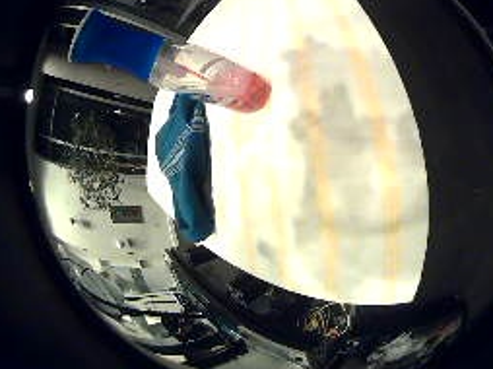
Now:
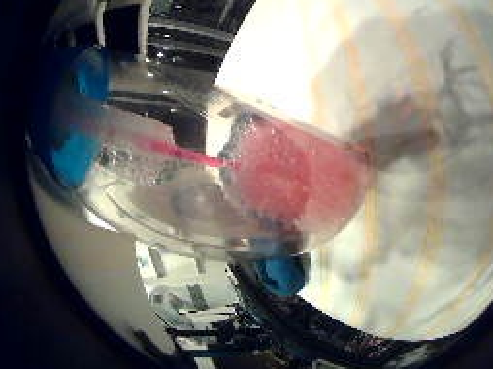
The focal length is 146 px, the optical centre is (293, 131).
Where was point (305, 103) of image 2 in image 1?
hidden
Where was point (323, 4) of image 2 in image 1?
[241, 26]
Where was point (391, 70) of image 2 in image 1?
[255, 64]
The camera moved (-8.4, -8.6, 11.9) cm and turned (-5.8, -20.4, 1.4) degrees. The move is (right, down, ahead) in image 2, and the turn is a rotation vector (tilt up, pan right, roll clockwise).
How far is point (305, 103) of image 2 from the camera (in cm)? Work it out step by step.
Same point in image 1: hidden, so can't triangulate
Depth by eye ≈ 22.2 cm
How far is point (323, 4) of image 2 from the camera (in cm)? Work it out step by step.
Same point in image 1: (241, 26)
Lens distortion: too large to triangulate
Depth by eye ≈ 20.5 cm
